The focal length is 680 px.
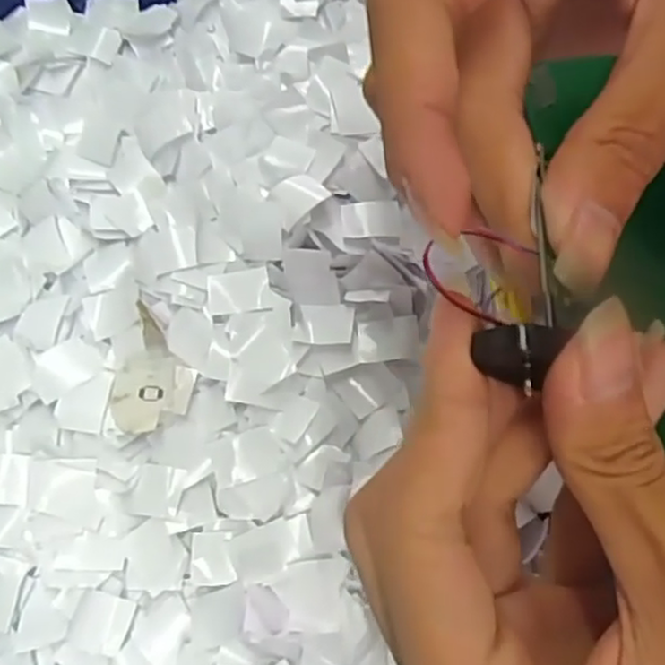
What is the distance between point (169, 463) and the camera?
0.721 ft

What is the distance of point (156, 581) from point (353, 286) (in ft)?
0.35

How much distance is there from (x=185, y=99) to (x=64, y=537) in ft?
0.49

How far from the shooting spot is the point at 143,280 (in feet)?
0.77

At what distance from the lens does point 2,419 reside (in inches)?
9.11

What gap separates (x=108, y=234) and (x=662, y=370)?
176 mm

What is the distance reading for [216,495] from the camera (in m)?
0.22

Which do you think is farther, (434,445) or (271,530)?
(271,530)

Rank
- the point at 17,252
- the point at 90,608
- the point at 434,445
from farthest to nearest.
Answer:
the point at 17,252, the point at 90,608, the point at 434,445

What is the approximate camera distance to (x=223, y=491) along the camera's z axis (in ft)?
0.72

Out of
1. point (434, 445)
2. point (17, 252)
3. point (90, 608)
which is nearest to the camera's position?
point (434, 445)

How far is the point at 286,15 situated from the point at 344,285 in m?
0.11

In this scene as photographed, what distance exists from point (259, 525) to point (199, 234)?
9.7cm

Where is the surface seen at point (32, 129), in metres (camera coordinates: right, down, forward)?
(-0.108, -0.073, 0.247)

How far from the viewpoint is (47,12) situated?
258 mm

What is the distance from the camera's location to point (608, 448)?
0.12 m

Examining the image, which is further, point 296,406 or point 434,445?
point 296,406

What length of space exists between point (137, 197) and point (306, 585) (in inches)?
5.36

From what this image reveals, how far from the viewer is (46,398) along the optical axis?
22.5cm

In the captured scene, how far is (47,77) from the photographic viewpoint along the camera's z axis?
0.819 feet

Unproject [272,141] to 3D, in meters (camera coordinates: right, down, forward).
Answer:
(-0.021, -0.067, 0.234)

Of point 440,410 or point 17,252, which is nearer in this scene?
point 440,410

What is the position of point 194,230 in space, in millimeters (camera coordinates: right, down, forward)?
(-47, -35, 234)
